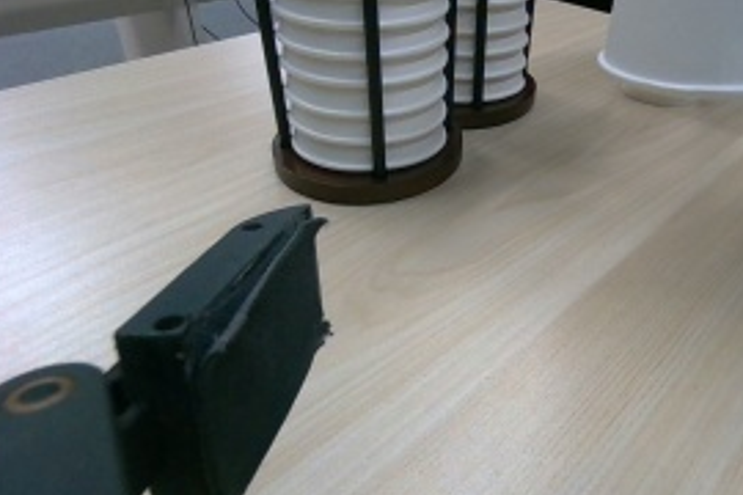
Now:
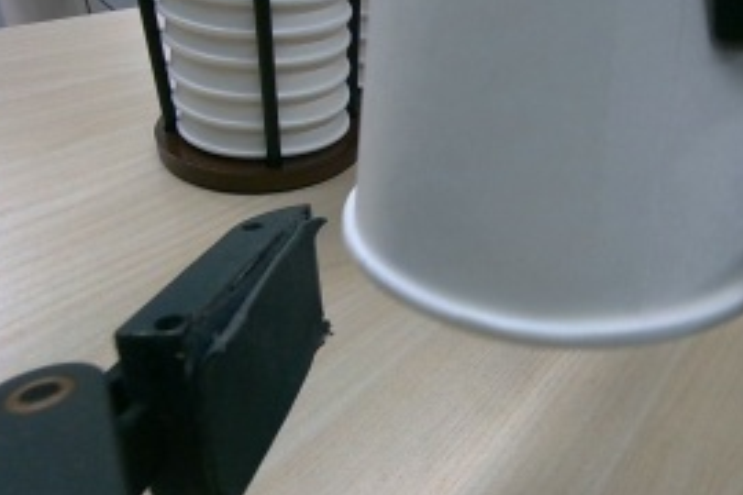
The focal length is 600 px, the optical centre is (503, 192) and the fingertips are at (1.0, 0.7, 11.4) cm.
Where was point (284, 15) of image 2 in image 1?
[389, 37]
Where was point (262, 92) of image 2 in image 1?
[370, 109]
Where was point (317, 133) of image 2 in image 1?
[419, 146]
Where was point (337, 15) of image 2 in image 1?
[436, 35]
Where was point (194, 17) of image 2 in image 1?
[308, 43]
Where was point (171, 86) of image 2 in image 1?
[287, 106]
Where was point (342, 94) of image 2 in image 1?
[440, 110]
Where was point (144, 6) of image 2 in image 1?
[265, 35]
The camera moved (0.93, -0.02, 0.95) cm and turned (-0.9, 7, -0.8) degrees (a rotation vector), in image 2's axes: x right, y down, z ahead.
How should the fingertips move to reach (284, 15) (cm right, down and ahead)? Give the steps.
In image 1: (389, 37)
Lens distortion: small
Corrected for the turn = (389, 37) rotated by (0.9, -7, 0.8) degrees = (313, 20)
Disparity in x = 313 - 284 = 29 px
Pixels from centre = 313 - 503 = -190 px
Depth = (focal length × move right - pixels from centre × move ahead) / disparity = (600 × 0.93 - (-190) × 0.95) / 29 = (558 - (-180.5)) / 29 = 738.5 / 29 = 25.5 cm
Right of the camera = (x - centre x) × depth / focal length = (284 - 503) × 25.5 / 600 = -9.3 cm
Down from the camera = (y - centre y) × depth / focal length = (15 - 192) × 25.5 / 600 = -7.5 cm
From the fingertips = (right, down, depth) - fingertips = (-9.3, -7.5, 25.5) - (1.0, 0.7, 11.4) = (-10.3, -8.2, 14.1) cm
Between the fingers? no
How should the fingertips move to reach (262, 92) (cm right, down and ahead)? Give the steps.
In image 1: (370, 109)
Lens distortion: small
Corrected for the turn = (370, 109) rotated by (0.9, -7, 0.8) degrees = (291, 94)
Disparity in x = 291 - 262 = 29 px
Pixels from centre = 291 - 503 = -212 px
Depth = (focal length × move right - pixels from centre × move ahead) / disparity = (600 × 0.93 - (-212) × 0.95) / 29 = (558 - (-201.4)) / 29 = 759.4 / 29 = 26.2 cm
Right of the camera = (x - centre x) × depth / focal length = (262 - 503) × 26.2 / 600 = -10.5 cm
Down from the camera = (y - centre y) × depth / focal length = (92 - 192) × 26.2 / 600 = -4.4 cm
From the fingertips = (right, down, depth) - fingertips = (-10.5, -4.4, 26.2) - (1.0, 0.7, 11.4) = (-11.5, -5.1, 14.8) cm
Between the fingers? no
